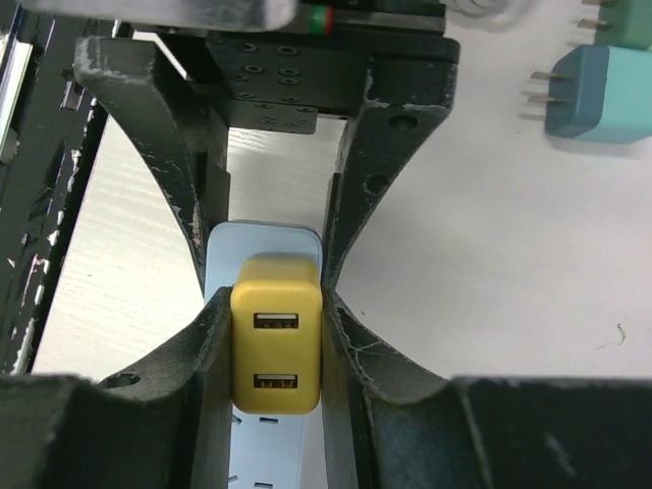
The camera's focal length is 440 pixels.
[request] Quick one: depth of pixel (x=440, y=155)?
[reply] Approximately 9.8 in.
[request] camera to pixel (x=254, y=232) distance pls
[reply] Approximately 6.3 in.
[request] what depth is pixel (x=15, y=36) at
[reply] Approximately 9.5 in.
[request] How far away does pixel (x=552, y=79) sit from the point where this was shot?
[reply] Approximately 9.8 in.
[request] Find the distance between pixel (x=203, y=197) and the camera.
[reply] Approximately 6.0 in.
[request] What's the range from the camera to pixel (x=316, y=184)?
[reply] Approximately 9.7 in.
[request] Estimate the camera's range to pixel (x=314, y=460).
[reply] Approximately 9.5 in.
